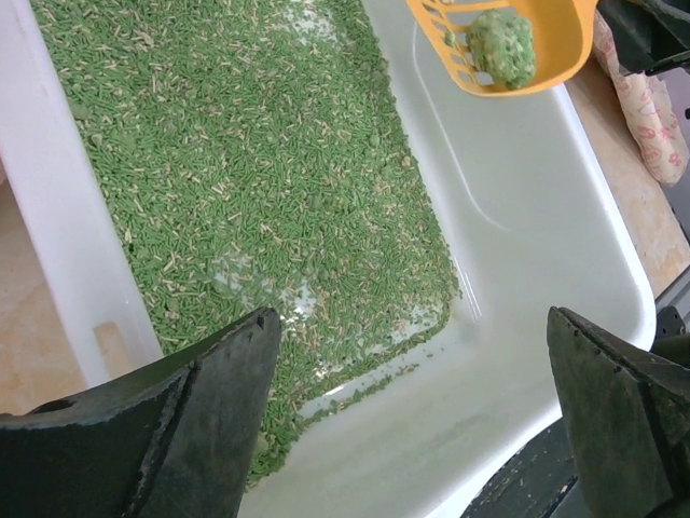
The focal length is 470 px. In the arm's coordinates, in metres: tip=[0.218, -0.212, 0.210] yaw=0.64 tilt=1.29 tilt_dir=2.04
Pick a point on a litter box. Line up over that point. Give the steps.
Litter box: at (428, 416)
Spot straight below the gripper: (262, 382)
Gap right in the picture: about 0.128 m
Gap up in the picture: about -0.017 m
Picture right, in the arm's axes = (cos(yaw), sin(yaw)) = (cos(0.64), sin(0.64)) = (0.802, 0.597)
Picture up, in the arm's axes = (-sin(yaw), cos(yaw)) = (-0.597, 0.802)
Move = gap right * picture right + gap up * picture up = 0.128 * (0.802, 0.597) + (-0.017) * (-0.597, 0.802) = (0.113, 0.063) m
Goal = tip + move = (0.218, -0.212) + (0.113, 0.063) = (0.331, -0.149) m
Distance to move = sqrt(0.113^2 + 0.063^2) = 0.129 m
Lined up before the move (within 0.02 m)? 0.129 >= 0.02, so no
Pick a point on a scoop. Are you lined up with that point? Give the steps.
Scoop: at (554, 40)
Spot straight below the gripper: (262, 382)
Gap right in the picture: about 0.084 m
Gap up in the picture: about 0.159 m
Picture right, in the arm's axes = (cos(yaw), sin(yaw)) = (cos(0.64), sin(0.64)) = (0.802, 0.597)
Picture up, in the arm's axes = (-sin(yaw), cos(yaw)) = (-0.597, 0.802)
Move = gap right * picture right + gap up * picture up = 0.084 * (0.802, 0.597) + 0.159 * (-0.597, 0.802) = (-0.028, 0.178) m
Goal = tip + move = (0.218, -0.212) + (-0.028, 0.178) = (0.190, -0.034) m
Distance to move = sqrt((-0.028)^2 + 0.178^2) = 0.180 m
Lined up (within 0.02 m)? 0.180 >= 0.02, so no
